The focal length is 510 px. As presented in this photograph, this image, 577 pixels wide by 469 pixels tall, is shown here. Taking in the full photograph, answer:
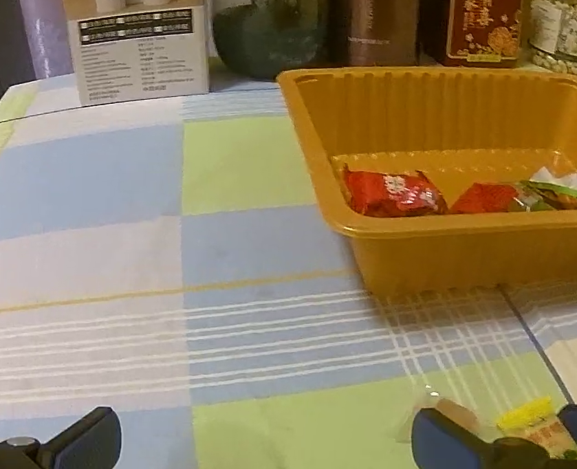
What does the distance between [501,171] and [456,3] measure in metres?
0.26

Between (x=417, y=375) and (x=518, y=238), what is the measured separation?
83 mm

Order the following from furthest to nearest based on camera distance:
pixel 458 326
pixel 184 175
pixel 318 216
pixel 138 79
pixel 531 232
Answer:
1. pixel 138 79
2. pixel 184 175
3. pixel 318 216
4. pixel 458 326
5. pixel 531 232

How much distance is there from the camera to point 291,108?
0.32 meters

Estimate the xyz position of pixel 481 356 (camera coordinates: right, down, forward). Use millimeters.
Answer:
(96, 58, 236)

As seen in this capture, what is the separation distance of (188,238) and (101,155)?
5.67 inches

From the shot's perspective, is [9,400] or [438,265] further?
[438,265]

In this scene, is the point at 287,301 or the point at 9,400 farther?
the point at 287,301

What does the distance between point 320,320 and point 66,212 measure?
196 mm

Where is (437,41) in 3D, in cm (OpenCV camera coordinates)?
(18.0, -23.7, 57.7)

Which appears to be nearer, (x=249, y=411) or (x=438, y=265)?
(x=249, y=411)

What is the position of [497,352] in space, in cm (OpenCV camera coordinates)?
(10.6, 5.7, 23.9)

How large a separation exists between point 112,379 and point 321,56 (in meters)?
0.43

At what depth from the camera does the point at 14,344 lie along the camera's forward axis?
23.6 centimetres

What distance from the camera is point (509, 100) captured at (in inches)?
15.32

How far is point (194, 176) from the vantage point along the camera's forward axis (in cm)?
36.8

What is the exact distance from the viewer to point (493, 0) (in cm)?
53.0

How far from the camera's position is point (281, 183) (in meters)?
0.36

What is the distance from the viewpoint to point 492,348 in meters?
0.24

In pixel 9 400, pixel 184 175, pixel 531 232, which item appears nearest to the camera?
pixel 9 400

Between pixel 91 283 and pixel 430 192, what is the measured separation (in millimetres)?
199

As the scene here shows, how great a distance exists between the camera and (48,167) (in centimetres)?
38.6

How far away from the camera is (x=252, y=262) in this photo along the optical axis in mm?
292
